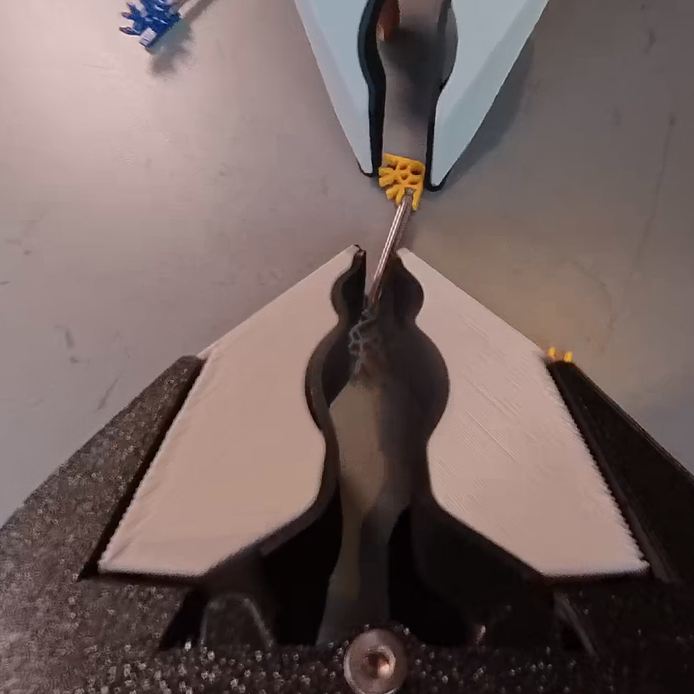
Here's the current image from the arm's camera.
Q: Please tell me the depth of the surface at (x=15, y=157) as seen from the camera. Measure in inches. Use a full sentence.
A: The picture puts the surface at (x=15, y=157) at a depth of 7.3 in.
Q: Is the surface at (x=318, y=589) nearer to the point the photo was taken from than the surface at (x=628, y=519)?
A: No
Q: Quick one: the surface at (x=37, y=338) nearer the lens than the surface at (x=502, y=586)?
A: No
Q: Say the depth of the surface at (x=543, y=167). Measure in inches. Use a full sentence.
A: From the look of it, the surface at (x=543, y=167) is 6.4 in from the camera.
Q: Judging from the image, how far is the surface at (x=318, y=589) from the surface at (x=37, y=338) in inches? Use a full sentence.
A: The segment joining the surface at (x=318, y=589) and the surface at (x=37, y=338) has a length of 4.2 in.
Q: I'd like the distance from the camera to the surface at (x=365, y=123). Measure in inches. Use a full sentence.
A: The surface at (x=365, y=123) lies at roughly 5.8 in from the camera.
